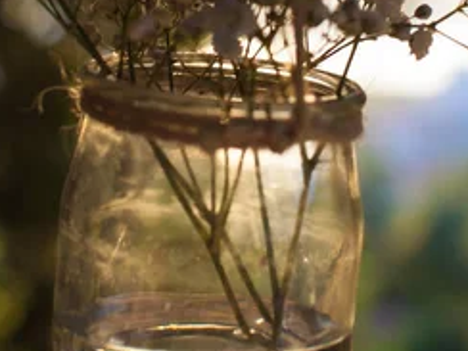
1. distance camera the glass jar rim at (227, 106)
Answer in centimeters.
47.4 centimeters
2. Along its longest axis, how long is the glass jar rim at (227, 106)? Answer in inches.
2.8 inches
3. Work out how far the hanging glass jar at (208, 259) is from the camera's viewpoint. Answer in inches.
19.7 inches
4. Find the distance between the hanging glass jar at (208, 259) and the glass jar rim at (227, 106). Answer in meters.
0.050 meters
